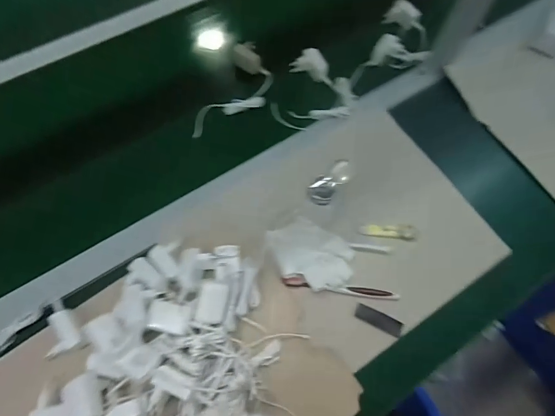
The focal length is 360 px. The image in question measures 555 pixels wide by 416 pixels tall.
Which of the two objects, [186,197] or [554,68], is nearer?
[186,197]

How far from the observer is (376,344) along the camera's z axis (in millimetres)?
616

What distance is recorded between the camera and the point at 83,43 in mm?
765

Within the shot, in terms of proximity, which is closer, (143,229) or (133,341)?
(133,341)

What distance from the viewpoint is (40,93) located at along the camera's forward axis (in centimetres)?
67.6

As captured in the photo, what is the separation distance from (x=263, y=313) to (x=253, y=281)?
0.166ft

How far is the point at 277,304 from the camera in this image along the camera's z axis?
21.58 inches

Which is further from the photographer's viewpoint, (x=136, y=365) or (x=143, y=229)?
(x=143, y=229)

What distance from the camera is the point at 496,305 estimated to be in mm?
562

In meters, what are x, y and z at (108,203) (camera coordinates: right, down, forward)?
(-0.302, -0.008, 0.639)

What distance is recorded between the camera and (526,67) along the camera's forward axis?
0.75 meters

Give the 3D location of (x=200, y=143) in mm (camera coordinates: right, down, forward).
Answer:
(-150, -125, 693)

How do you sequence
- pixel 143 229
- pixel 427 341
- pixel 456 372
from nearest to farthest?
pixel 427 341, pixel 143 229, pixel 456 372

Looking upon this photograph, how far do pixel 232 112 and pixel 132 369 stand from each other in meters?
0.47

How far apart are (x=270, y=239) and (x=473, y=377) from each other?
0.73m

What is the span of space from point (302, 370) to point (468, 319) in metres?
0.28

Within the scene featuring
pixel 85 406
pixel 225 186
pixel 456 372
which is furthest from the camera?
pixel 456 372

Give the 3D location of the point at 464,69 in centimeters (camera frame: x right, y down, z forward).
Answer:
(42.1, -31.3, 80.6)

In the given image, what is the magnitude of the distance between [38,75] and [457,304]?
0.83 meters

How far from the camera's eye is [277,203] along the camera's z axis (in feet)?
2.40

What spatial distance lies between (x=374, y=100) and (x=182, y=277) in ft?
1.57

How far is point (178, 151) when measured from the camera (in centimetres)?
67.7

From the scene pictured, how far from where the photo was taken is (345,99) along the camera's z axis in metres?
0.71
